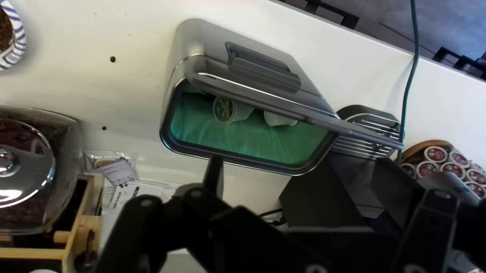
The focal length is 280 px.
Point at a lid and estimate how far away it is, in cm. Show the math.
Location: (27, 163)
Edges: (27, 124), (27, 198)
Size in pixels = 198 - 124 = 74 px
True size ≈ 11.1 cm
Distance from the camera = focal length × true size / size in pixels = 280 × 11.1 / 74 = 42.0 cm
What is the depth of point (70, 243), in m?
0.503
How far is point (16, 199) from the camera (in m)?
0.405
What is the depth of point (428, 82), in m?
0.631
